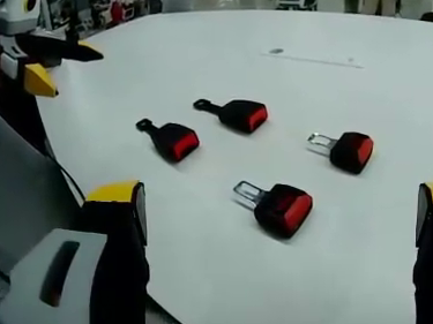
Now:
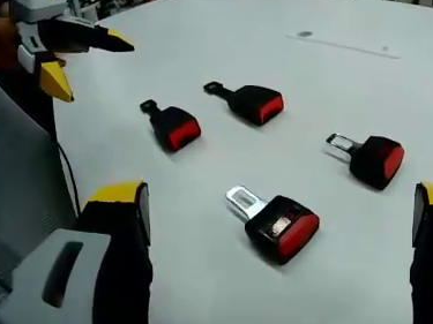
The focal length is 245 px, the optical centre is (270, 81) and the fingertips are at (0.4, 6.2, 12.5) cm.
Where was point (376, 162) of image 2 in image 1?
[351, 152]
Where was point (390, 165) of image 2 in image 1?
[363, 154]
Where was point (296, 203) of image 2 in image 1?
[292, 188]
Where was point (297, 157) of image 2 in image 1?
[285, 155]
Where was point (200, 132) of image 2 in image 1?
[198, 142]
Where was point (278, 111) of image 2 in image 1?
[264, 120]
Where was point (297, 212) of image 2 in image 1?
[295, 194]
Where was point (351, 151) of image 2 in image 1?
[329, 146]
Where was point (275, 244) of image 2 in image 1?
[281, 221]
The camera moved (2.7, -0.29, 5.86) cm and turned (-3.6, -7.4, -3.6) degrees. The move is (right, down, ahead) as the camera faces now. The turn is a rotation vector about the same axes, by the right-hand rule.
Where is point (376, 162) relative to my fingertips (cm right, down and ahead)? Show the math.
In image 1: (351, 152)
Lens distortion: too large to triangulate
Depth ≈ 22.0 cm
Right of the camera ≈ 10.7 cm
Down from the camera ≈ 8.1 cm
Offset = (right, down, depth) - fingertips = (10.7, 8.1, 22.0) - (0.4, 6.2, 12.5) = (10.3, 1.9, 9.5) cm
Between the fingers? no
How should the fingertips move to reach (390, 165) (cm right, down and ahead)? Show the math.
In image 1: (363, 154)
Lens distortion: too large to triangulate
Depth ≈ 21.6 cm
Right of the camera ≈ 12.2 cm
Down from the camera ≈ 8.5 cm
Offset = (right, down, depth) - fingertips = (12.2, 8.5, 21.6) - (0.4, 6.2, 12.5) = (11.8, 2.3, 9.1) cm
Between the fingers? no
